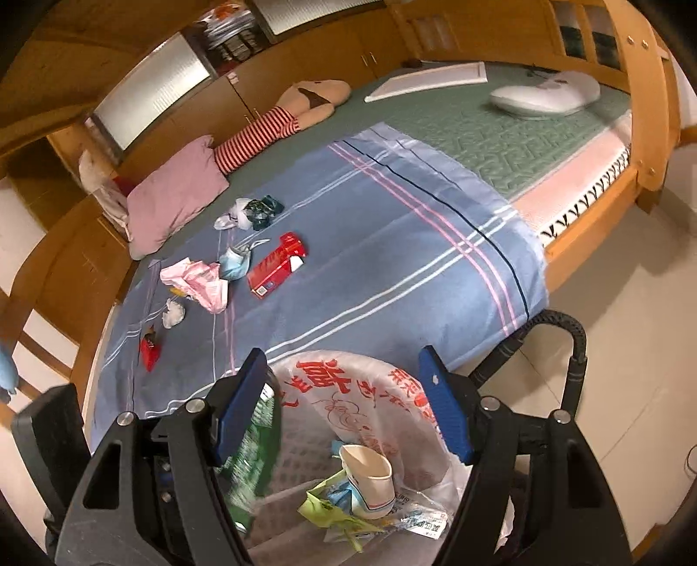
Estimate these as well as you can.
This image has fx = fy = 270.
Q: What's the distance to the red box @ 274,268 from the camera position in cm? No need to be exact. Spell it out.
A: Thirty-eight centimetres.
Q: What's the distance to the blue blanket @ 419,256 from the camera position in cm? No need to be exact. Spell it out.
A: Thirty-one centimetres.
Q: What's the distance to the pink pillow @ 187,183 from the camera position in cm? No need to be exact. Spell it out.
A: Ninety-one centimetres.
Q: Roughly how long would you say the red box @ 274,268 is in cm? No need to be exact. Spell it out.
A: Ten centimetres.
